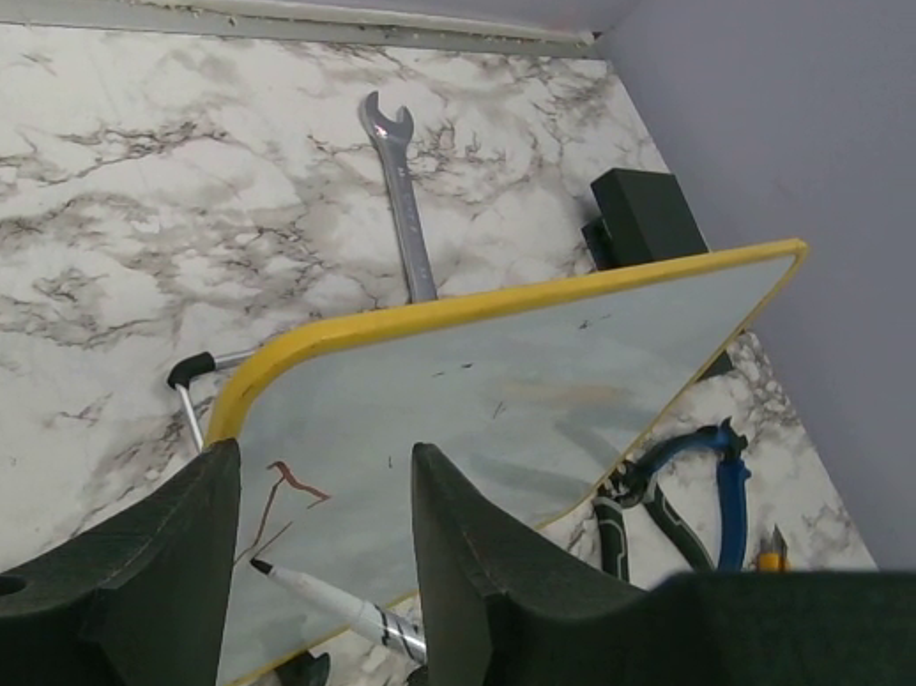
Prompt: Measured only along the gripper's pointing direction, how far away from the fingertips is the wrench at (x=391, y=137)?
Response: 36.8 cm

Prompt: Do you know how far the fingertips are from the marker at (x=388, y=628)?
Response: 7.8 cm

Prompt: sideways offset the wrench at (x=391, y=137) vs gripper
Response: right 3.3 cm

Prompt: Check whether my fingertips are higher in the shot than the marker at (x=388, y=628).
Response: yes

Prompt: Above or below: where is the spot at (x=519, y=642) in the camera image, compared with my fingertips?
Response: below

